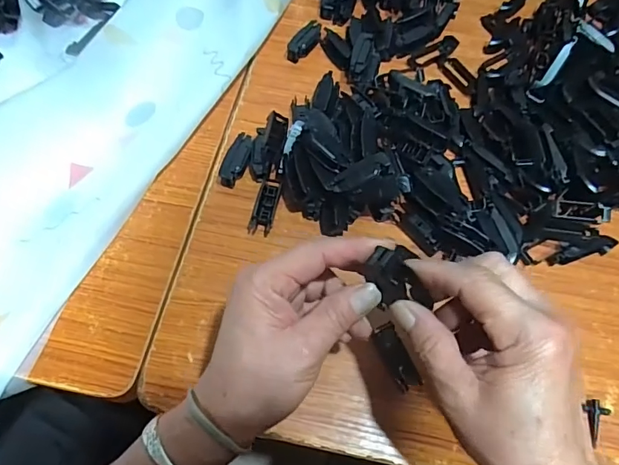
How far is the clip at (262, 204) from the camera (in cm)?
39.0
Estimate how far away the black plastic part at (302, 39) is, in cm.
47.2
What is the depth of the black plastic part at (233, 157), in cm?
40.6
